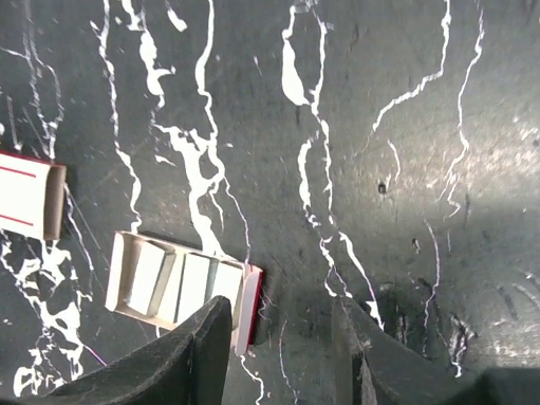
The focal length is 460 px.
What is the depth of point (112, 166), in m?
0.227
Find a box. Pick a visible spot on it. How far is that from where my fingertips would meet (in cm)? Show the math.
Where the fingertips would meet: at (278, 306), depth ≈ 14.9 cm
Box: at (7, 188), depth ≈ 23.7 cm
Forward = object depth − fingertip depth = 23.7 − 14.9 = 8.8 cm
Right of the fingertips ≈ -14.6 cm
Down from the fingertips ≈ -5.1 cm
Total distance = √(forward² + right² + down²) = √(8.8² + (-14.6)² + (-5.1)²) = 17.8 cm
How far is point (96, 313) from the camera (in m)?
0.239
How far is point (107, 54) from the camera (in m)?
0.222
